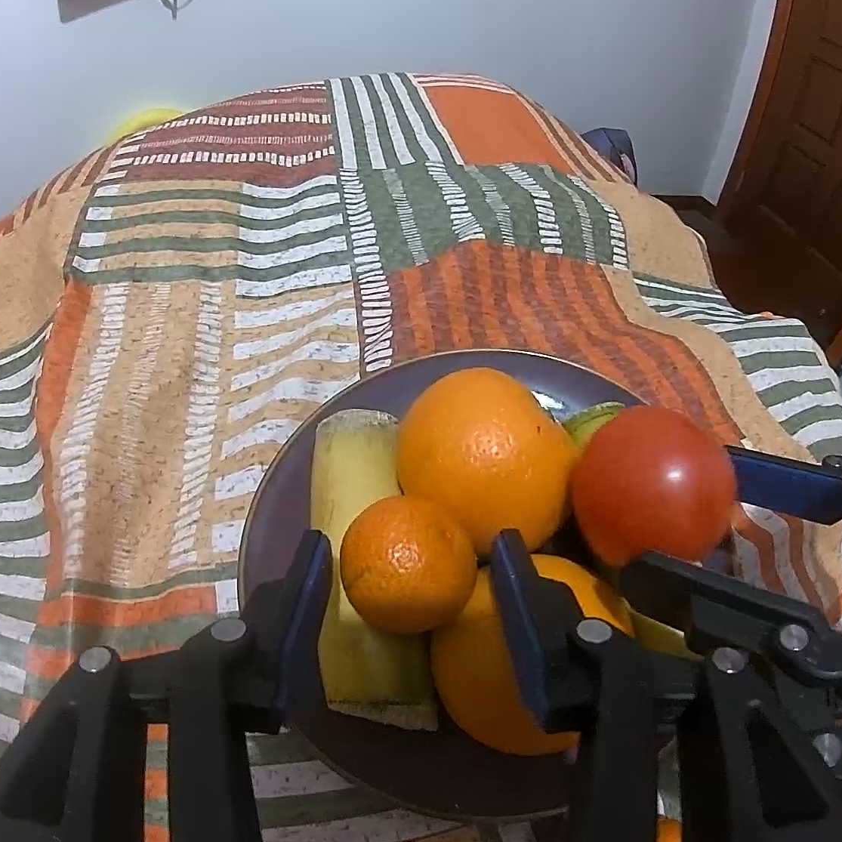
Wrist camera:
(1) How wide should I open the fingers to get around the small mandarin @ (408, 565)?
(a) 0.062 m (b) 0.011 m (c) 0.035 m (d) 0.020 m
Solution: c
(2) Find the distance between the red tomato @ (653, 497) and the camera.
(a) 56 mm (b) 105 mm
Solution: b
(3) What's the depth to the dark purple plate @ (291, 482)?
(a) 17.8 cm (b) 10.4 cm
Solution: a
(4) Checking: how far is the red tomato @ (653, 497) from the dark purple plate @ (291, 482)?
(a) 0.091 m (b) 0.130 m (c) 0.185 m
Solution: b
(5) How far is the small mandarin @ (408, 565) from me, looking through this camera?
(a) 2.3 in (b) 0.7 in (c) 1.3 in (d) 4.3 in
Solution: d
